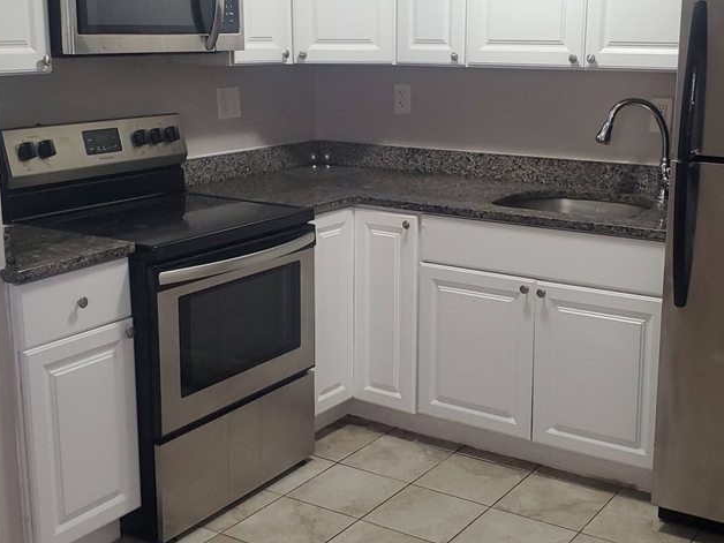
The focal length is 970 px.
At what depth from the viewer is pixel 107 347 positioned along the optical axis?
2583 mm

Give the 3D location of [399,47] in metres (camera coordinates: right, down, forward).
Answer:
(0.13, -0.80, 3.45)

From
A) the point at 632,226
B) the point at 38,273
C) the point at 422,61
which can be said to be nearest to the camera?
the point at 38,273

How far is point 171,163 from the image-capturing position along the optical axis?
335 cm

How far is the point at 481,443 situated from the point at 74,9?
1.94 metres

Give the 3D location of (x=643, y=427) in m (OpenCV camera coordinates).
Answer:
(0.87, 0.48, 2.98)

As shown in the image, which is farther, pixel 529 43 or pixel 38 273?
pixel 529 43

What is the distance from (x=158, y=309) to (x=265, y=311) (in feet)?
1.49

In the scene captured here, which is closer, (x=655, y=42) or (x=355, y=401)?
(x=655, y=42)

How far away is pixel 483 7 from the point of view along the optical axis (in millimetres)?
3260

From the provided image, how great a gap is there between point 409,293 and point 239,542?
1.02m

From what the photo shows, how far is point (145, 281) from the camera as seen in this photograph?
8.49ft

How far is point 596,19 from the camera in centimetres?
304

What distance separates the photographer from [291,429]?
318 centimetres

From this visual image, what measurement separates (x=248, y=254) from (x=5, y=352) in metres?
0.74

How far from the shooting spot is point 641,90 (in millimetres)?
3338

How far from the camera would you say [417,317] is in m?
3.38

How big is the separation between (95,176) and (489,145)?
1.49 meters

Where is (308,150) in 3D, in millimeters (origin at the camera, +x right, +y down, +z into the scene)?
(-224, -510, 4095)

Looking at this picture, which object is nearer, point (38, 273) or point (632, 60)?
point (38, 273)

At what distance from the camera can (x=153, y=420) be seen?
2.68 m

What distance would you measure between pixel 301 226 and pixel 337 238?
32 centimetres

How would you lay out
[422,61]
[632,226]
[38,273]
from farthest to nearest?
[422,61] → [632,226] → [38,273]
